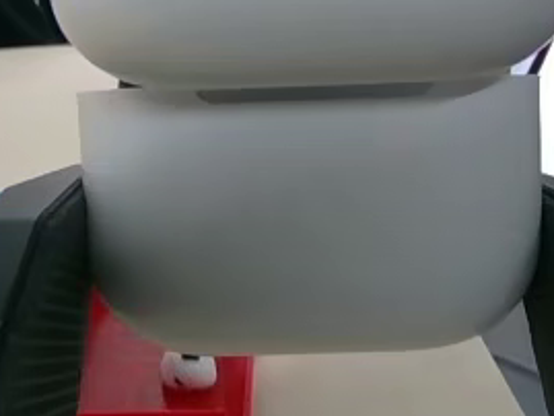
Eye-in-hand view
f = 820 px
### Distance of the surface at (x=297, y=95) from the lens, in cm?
8.3

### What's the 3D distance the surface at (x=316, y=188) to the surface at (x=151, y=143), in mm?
18

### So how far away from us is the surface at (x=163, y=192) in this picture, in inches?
3.4

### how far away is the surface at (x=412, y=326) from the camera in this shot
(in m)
0.087

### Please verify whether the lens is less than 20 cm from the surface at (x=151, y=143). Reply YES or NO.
YES

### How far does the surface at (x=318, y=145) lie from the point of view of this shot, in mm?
83

